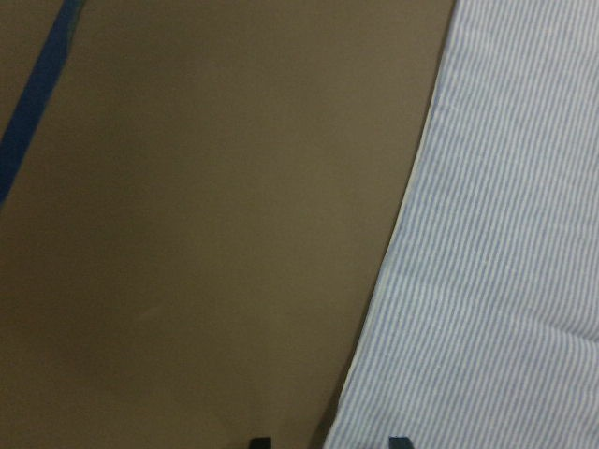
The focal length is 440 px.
In this image, the depth of the spot at pixel <88, 381> is roughly 152 mm.
In this image, the depth of the spot at pixel <571, 330> is roughly 170 mm.
In this image, the depth of the spot at pixel <481, 147> is roughly 175 mm.
In this image, the depth of the spot at pixel <442, 327> is roughly 164 mm.
In this image, the depth of the spot at pixel <430, 339> is roughly 163 mm.
In this image, the depth of the spot at pixel <494, 159> is roughly 175 mm.
The spot at pixel <381, 94> appears at a camera distance of 174 mm.
